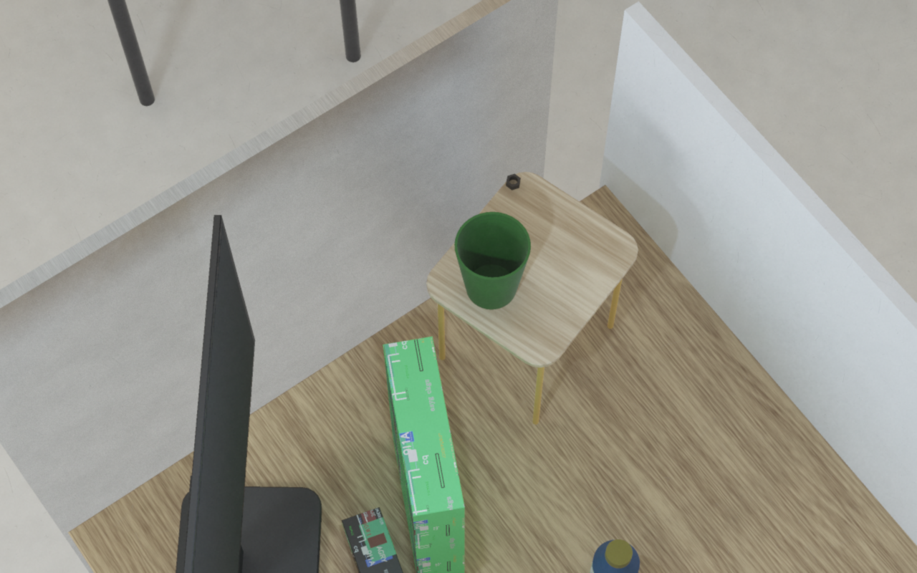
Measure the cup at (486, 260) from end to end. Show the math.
Physical size ~ 10.9 cm
Edge pixels: (473, 302), (503, 213)
Size in pixels = sqrt((503 - 473)**2 + (302 - 213)**2) = 94 px
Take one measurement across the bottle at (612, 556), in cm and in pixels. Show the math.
Physical size ~ 5.0 cm
Edge pixels: (594, 556), (638, 556)
Size in pixels = 638 - 594 = 44 px
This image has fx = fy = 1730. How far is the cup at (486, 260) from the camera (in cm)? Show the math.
Distance = focal length * physical size / size in pixels = 1730 * 10.9 / 94 = 200.6 cm
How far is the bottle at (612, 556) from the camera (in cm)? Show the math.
Distance = focal length * physical size / size in pixels = 1730 * 5.0 / 44 = 196.6 cm
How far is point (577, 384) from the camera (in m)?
2.173
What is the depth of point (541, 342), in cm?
196.1
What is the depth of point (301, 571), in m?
2.059
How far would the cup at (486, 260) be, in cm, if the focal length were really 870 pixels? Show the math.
Distance = focal length * physical size / size in pixels = 870 * 10.9 / 94 = 100.9 cm
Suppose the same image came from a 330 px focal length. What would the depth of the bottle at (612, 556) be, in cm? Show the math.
Distance = focal length * physical size / size in pixels = 330 * 5.0 / 44 = 37.5 cm
